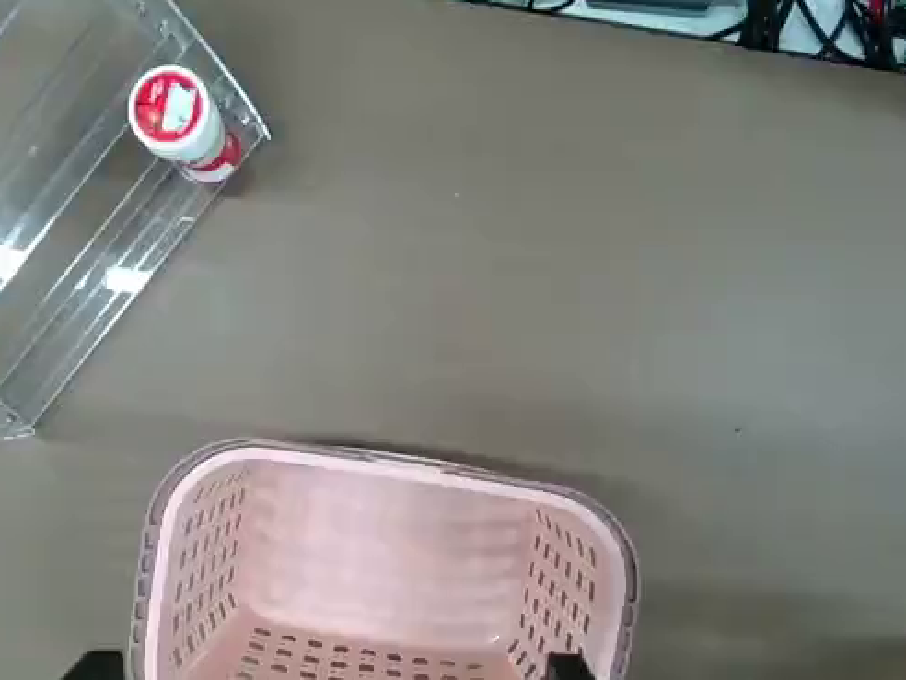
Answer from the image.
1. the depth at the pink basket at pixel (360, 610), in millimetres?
That's 606 millimetres.
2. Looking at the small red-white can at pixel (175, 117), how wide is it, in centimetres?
It's about 5.1 centimetres across.
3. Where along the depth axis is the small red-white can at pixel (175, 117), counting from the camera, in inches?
Somewhere near 18.0 inches.
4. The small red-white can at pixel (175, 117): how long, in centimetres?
Around 8.5 centimetres long.
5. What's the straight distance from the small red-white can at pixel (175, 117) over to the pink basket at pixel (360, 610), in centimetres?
Somewhere around 40.1 centimetres.
